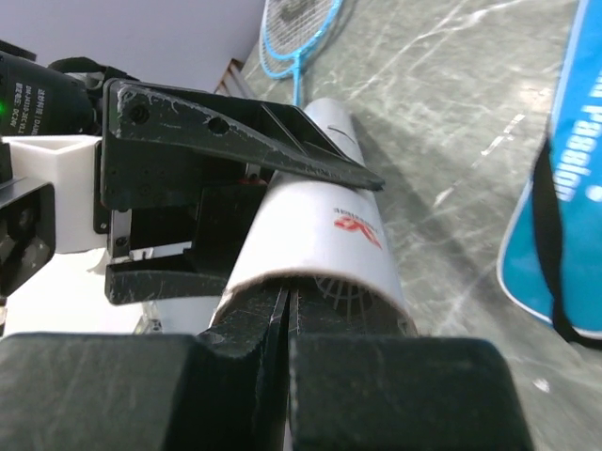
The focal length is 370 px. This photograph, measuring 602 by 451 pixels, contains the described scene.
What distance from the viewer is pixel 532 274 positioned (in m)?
0.271

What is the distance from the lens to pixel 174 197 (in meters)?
0.196

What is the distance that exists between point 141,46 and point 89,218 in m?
0.595

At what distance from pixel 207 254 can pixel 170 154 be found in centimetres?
6.2

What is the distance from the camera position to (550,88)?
1.002 ft

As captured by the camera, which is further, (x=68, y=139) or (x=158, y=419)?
(x=68, y=139)

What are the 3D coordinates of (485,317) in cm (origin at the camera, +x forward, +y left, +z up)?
(31.7, -15.3, -8.1)

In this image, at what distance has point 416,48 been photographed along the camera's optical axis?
415 mm

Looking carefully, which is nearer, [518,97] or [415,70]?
[518,97]

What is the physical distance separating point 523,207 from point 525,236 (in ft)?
0.080

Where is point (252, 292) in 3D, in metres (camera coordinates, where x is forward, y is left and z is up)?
(0.114, 0.017, -0.021)

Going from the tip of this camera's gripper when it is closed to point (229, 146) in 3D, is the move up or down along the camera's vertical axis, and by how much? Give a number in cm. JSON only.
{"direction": "up", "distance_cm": 5.4}

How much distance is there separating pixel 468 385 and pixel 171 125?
0.159 meters

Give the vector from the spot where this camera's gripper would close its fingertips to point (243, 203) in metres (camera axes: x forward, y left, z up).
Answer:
(0.078, 0.035, 0.031)

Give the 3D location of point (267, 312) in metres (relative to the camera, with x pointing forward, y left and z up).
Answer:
(0.091, 0.010, -0.022)

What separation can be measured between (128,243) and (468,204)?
0.944 ft

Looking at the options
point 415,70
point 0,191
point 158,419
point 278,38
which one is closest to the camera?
point 158,419

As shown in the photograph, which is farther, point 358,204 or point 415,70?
point 415,70

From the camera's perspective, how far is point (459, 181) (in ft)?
1.157

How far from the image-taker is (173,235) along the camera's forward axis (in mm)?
217

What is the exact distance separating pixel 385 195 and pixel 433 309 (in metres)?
0.134

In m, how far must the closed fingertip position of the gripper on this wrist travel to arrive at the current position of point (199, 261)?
0.079

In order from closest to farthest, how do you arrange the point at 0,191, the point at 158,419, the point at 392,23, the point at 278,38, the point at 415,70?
1. the point at 158,419
2. the point at 0,191
3. the point at 415,70
4. the point at 392,23
5. the point at 278,38

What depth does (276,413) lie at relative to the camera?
2.83 inches

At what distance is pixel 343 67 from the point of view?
1.636ft

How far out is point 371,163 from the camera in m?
0.438

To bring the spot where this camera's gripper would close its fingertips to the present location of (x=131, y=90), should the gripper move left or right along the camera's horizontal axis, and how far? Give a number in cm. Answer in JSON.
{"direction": "left", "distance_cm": 6.6}
